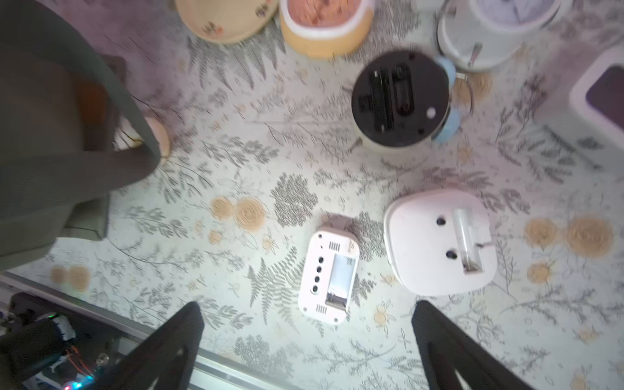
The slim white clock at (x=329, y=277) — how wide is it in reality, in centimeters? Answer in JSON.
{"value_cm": 5.7}
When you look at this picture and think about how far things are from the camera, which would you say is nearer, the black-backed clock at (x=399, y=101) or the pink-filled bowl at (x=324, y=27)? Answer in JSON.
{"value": "black-backed clock"}
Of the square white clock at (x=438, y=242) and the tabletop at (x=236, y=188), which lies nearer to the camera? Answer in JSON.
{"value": "square white clock"}
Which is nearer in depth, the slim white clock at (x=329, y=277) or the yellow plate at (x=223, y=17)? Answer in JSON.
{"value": "slim white clock"}
